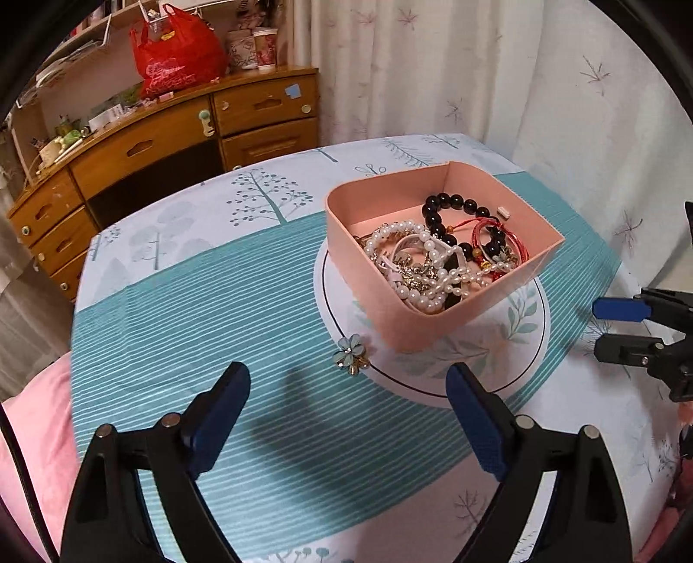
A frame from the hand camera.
**How much distance separates the camera from the wooden dresser near (173, 143), in metres?**
around 0.569 m

**Depth comparison between the spot at pixel (205, 419) and the teal-striped cloth near (195, 303): which is farther?**
the teal-striped cloth near (195, 303)

**the camera and the pink box near (416, 316) more than 0.2 m apart?**
no

**What's the camera depth reading for the blue flower brooch near (352, 354), in metres?**
around 0.156 m

**How far off is the wooden dresser near (173, 143) from the pink box near (416, 316), in metres?**
around 0.826 m

**How far does the camera sit from the spot at pixel (336, 260), in metres?**
around 0.197 m

**Please tell me the depth of the spot at pixel (442, 357) as seen from the camera. I need it in metres.**
around 0.162 m

